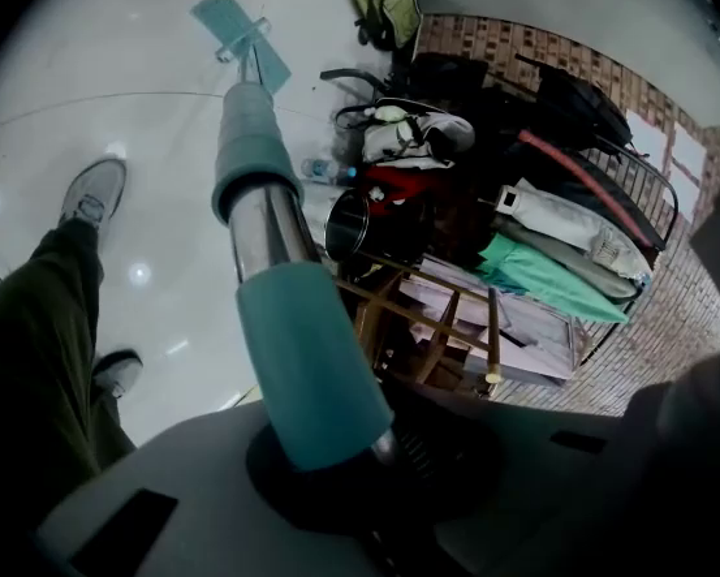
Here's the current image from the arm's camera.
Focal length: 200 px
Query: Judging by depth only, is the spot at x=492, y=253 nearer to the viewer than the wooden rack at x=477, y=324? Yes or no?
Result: yes
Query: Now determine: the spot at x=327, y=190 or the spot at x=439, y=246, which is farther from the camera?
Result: Farther: the spot at x=439, y=246
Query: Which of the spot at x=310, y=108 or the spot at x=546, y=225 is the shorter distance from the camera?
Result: The spot at x=546, y=225.
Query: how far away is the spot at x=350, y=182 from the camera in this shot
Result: Maybe 71.1 centimetres.
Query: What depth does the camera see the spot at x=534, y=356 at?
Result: I'd estimate 58.7 centimetres.
